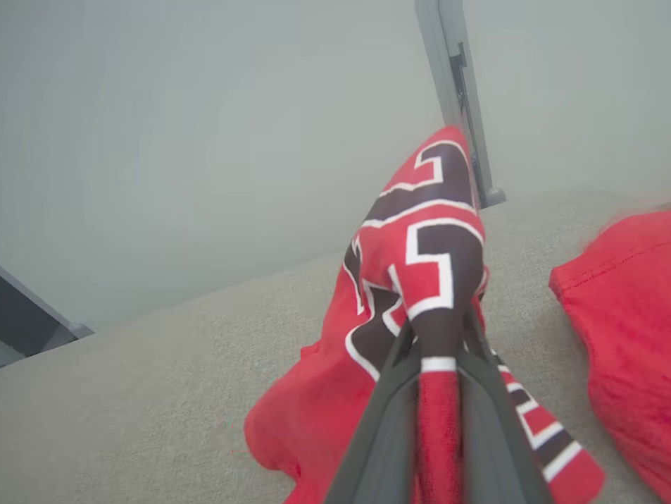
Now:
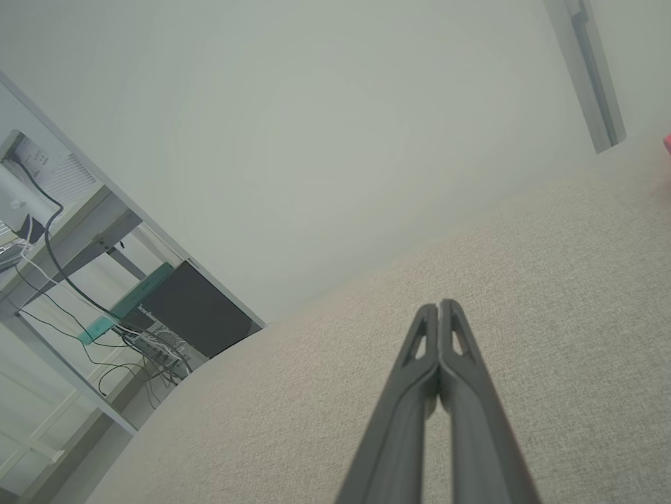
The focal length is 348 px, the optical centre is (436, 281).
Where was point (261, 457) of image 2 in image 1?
out of view
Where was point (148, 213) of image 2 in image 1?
out of view
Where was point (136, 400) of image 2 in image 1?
out of view
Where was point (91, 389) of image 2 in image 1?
out of view
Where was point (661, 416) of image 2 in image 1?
out of view
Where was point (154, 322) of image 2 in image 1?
out of view
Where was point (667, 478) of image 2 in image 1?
out of view
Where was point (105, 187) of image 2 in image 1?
out of view
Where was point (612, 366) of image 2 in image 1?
out of view
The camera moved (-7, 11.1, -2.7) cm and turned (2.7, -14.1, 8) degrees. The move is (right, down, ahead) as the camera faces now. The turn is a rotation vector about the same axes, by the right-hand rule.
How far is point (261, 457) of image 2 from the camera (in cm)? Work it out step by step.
In image 1: out of view, so can't triangulate
Estimated depth ≈ 33.0 cm
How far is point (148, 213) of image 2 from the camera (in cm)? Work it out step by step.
In image 1: out of view, so can't triangulate
Estimated depth ≈ 85.1 cm
